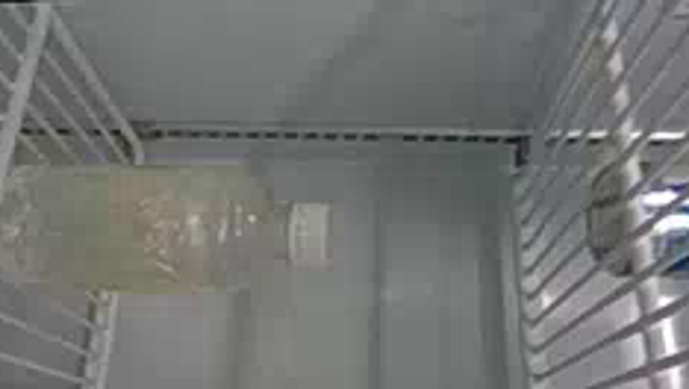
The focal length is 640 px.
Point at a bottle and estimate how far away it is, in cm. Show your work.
Pixel: (113, 228)
Edge pixels: (160, 169), (160, 293)
Size in pixels = 293 - 169 = 124 px
Real size: about 5.6 cm
Depth = focal length * real size / size in pixels = 640 * 5.6 / 124 = 28.9 cm
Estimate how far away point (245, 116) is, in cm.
44.3
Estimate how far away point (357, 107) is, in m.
0.424
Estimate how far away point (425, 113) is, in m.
0.428
